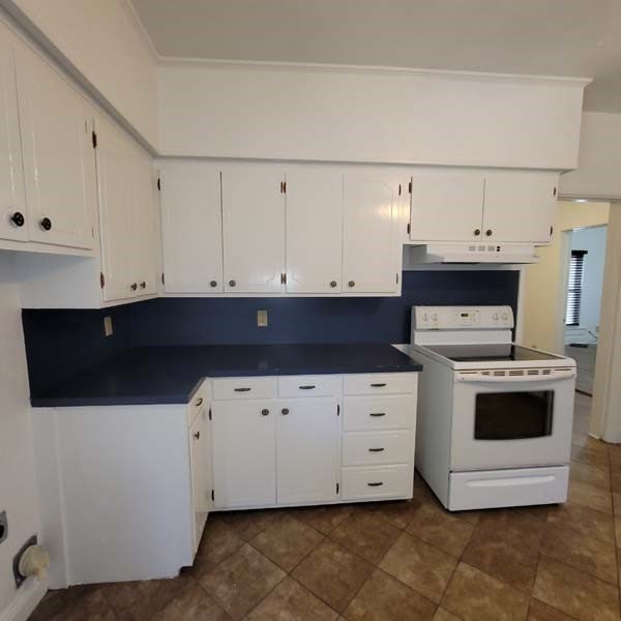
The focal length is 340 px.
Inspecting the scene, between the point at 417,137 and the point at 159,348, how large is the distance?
2.24 metres

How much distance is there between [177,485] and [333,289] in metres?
1.40

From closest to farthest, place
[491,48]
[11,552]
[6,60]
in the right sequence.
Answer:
[6,60], [11,552], [491,48]

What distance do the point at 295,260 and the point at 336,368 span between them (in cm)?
74

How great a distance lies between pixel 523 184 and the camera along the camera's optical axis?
90.2 inches

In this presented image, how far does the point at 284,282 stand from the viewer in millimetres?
2230

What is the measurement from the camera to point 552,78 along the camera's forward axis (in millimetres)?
2146

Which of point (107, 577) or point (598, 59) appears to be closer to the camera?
point (107, 577)

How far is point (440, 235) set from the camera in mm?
2273

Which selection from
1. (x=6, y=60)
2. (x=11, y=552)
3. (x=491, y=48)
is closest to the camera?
(x=6, y=60)

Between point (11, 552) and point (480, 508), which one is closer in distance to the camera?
point (11, 552)

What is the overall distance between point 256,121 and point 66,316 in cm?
151

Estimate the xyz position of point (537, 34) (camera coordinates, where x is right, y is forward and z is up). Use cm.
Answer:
(117, 177, 142)

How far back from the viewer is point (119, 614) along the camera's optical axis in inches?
58.9

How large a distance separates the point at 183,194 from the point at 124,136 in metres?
0.47

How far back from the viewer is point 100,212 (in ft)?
4.89

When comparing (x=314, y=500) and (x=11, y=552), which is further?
(x=314, y=500)

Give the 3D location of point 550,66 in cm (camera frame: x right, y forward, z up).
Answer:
(142, 204, 145)

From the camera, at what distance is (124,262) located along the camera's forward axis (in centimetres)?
169

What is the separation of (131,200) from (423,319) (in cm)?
202

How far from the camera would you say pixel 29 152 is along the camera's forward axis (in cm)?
108

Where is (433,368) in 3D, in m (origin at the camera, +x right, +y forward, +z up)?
(0.81, 2.28, -0.39)

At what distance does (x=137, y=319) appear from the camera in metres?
2.47
